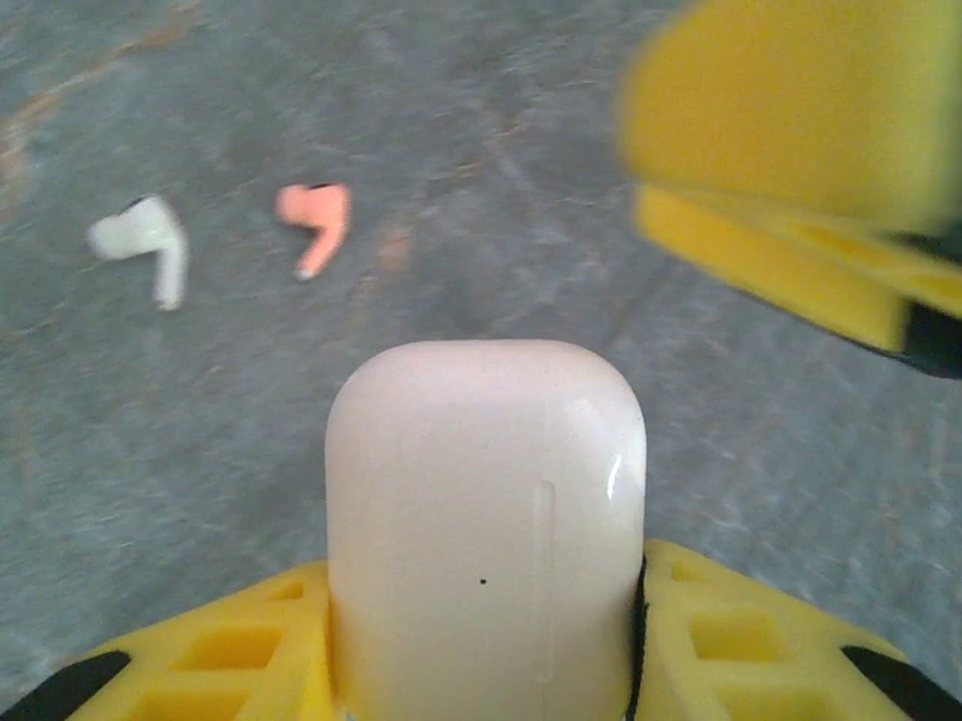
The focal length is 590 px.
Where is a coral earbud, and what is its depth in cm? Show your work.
Pixel: (317, 223)
Opposite edges: (312, 187), (316, 276)
Apparent size = √((316 - 312)² + (276 - 187)²) = 89 px
Physical size ≈ 2.8 cm
Depth = focal length × physical size / apparent size = 590 × 2.8 / 89 = 18.6 cm
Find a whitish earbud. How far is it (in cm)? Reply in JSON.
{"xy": [143, 250], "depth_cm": 17.1}
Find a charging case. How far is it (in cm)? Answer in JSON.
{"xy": [484, 481], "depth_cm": 7.1}
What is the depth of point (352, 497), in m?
0.073
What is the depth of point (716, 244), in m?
0.131
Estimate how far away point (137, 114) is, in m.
0.183
